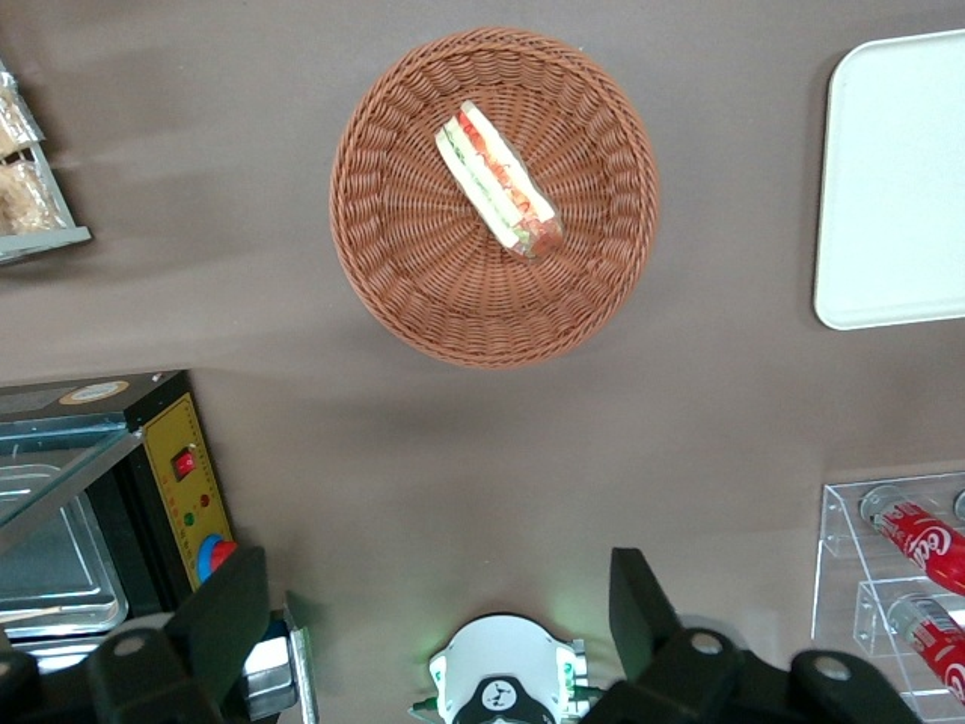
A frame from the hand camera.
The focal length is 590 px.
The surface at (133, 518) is 135 millimetres above the table.
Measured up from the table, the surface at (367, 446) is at 0 millimetres.
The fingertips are 458 millimetres off the table.
